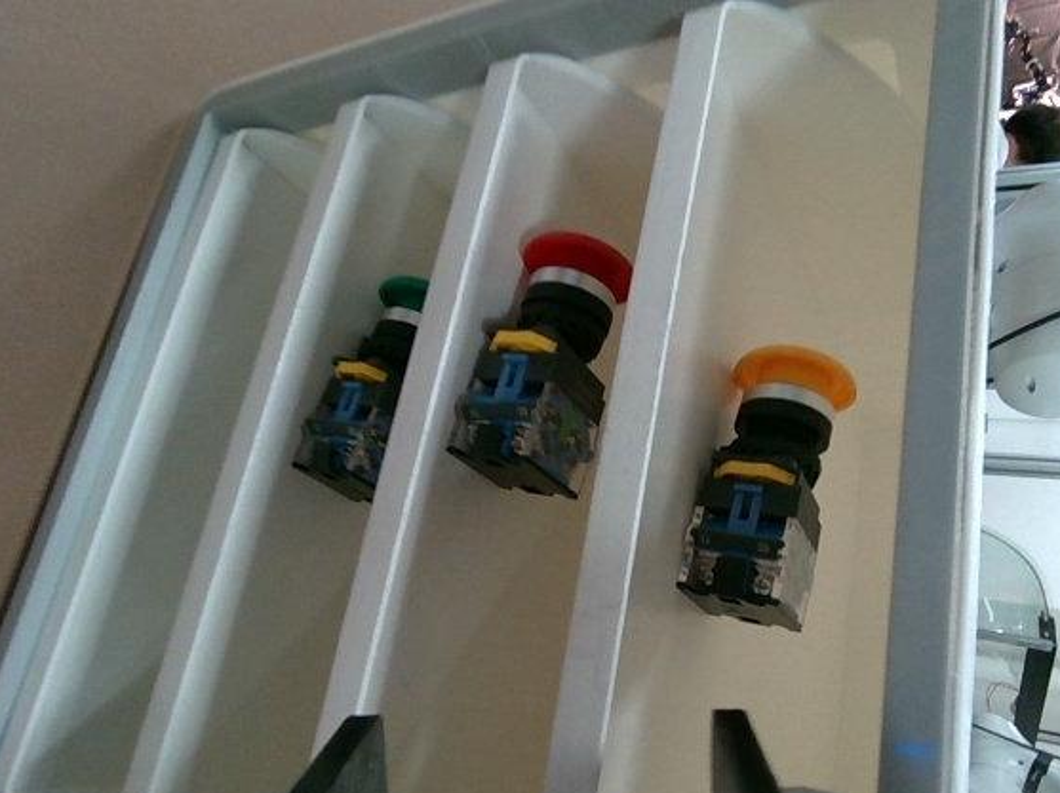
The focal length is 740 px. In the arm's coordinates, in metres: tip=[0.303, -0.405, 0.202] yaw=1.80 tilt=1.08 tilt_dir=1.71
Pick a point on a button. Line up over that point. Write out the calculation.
Button: pixel (762, 504)
Where the gripper would land: (381, 695)
Error right in the picture ≈ 0.064 m
Error up in the picture ≈ 0.045 m
Picture right, in the arm's axes = (cos(yaw), sin(yaw)) = (cos(1.80), sin(1.80)) = (-0.227, 0.974)
Picture up, in the arm's axes = (-sin(yaw), cos(yaw)) = (-0.974, -0.227)
Move = error right * picture right + error up * picture up = 0.064 * (-0.227, 0.974) + 0.045 * (-0.974, -0.227) = (-0.058, 0.052) m
Goal = tip + move = (0.303, -0.405) + (-0.058, 0.052) = (0.245, -0.353) m
Length of the move = sqrt((-0.058)^2 + 0.052^2) = 0.078 m
Lined up before moving (within 0.02 m)? 0.078 >= 0.02, so no
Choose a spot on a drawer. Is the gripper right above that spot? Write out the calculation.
Drawer: pixel (819, 115)
Where the gripper would land: (381, 695)
Error right in the picture ≈ 0.106 m
Error up in the picture ≈ 0.153 m
Picture right, in the arm's axes = (cos(yaw), sin(yaw)) = (cos(1.80), sin(1.80)) = (-0.227, 0.974)
Picture up, in the arm's axes = (-sin(yaw), cos(yaw)) = (-0.974, -0.227)
Move = error right * picture right + error up * picture up = 0.106 * (-0.227, 0.974) + 0.153 * (-0.974, -0.227) = (-0.173, 0.069) m
Goal = tip + move = (0.303, -0.405) + (-0.173, 0.069) = (0.130, -0.336) m
Length of the move = sqrt((-0.173)^2 + 0.069^2) = 0.186 m
Lined up (within 0.02 m)? 0.186 >= 0.02, so no
